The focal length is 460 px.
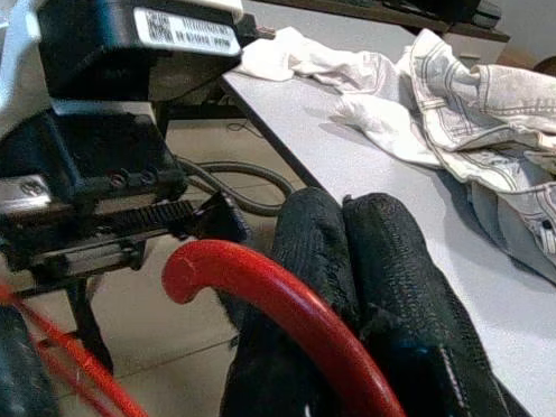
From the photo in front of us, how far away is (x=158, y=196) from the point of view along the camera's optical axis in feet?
0.501

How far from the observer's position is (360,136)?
524 mm

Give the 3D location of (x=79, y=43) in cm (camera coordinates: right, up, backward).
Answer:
(-4.3, 3.6, -10.0)

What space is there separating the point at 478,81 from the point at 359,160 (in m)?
0.188

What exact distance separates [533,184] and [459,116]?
158 mm

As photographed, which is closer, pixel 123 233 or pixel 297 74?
pixel 123 233

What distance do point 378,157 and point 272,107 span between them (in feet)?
0.427

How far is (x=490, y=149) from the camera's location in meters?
0.505

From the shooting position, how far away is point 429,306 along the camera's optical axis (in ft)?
0.199

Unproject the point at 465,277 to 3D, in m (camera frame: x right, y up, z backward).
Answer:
(0.156, -0.057, -0.373)

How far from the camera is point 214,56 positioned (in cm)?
11.1

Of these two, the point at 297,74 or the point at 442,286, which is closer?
the point at 442,286

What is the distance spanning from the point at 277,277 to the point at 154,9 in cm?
7.0

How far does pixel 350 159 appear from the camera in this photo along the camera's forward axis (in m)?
0.471

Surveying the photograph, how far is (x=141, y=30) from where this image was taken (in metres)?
0.096

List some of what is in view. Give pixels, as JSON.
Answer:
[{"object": "red hanger", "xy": [287, 327]}]

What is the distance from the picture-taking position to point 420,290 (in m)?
0.062

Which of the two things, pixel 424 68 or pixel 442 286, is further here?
pixel 424 68
